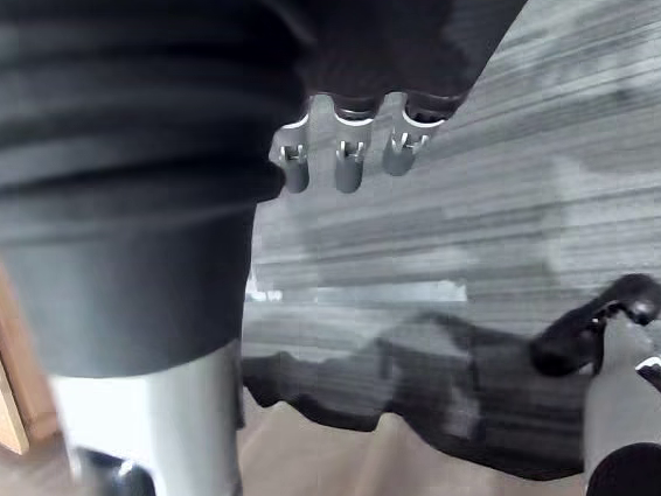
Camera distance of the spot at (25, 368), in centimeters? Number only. 55.3
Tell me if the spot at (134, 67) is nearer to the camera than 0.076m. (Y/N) Y
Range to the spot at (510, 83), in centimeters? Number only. 51.4
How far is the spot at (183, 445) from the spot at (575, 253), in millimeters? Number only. 579
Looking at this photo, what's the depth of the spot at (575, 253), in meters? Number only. 0.512
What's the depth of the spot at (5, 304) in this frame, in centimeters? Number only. 53.5
